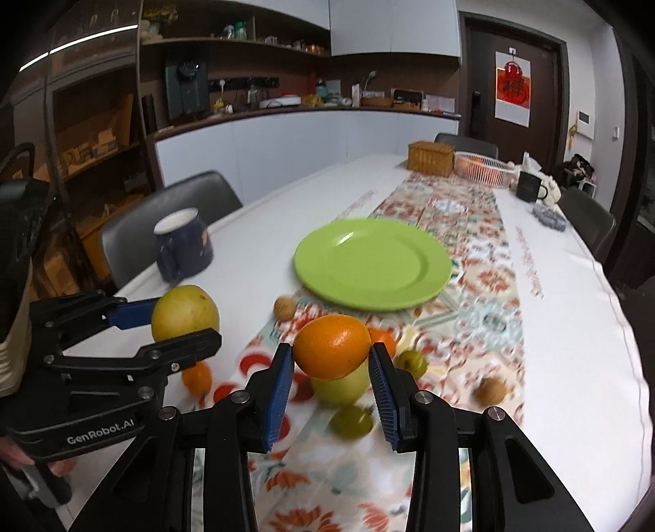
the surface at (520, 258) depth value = 36.8cm
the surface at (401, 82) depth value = 157.4cm
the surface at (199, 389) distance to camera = 19.3cm
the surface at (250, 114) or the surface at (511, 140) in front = The surface at (250, 114)
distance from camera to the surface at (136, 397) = 6.8cm
